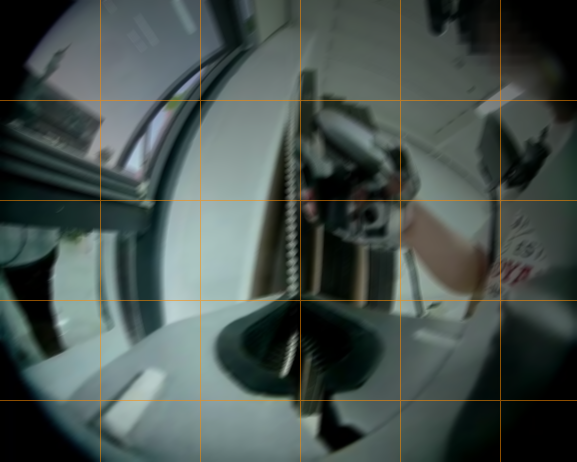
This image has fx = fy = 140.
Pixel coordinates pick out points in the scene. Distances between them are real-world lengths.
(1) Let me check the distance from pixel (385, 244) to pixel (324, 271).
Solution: 319 millimetres
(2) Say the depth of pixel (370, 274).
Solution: 431 millimetres
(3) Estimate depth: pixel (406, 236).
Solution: 159 millimetres
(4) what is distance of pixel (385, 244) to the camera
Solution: 145 millimetres
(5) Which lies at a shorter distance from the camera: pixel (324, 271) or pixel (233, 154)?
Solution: pixel (233, 154)
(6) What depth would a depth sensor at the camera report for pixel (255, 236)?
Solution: 337 millimetres
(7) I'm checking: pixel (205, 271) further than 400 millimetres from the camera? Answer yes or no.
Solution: no
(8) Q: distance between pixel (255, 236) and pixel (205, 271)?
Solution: 151 millimetres
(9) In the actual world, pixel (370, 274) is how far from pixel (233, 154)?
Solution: 571 millimetres
